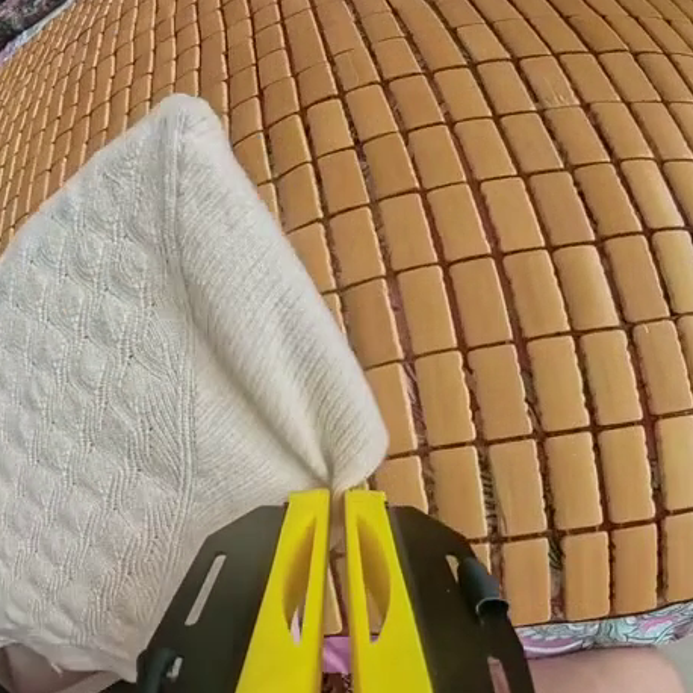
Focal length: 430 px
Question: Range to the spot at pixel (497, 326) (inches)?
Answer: 7.4 inches, roughly.

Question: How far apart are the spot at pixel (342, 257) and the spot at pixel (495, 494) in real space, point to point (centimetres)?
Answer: Approximately 13.4 centimetres.

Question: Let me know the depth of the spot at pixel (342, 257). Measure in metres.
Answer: About 0.218 metres from the camera.

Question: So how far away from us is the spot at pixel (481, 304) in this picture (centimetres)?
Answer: 19.2 centimetres or so.

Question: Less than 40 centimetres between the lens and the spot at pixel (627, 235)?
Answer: yes

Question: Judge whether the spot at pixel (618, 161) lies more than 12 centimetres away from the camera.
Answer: yes

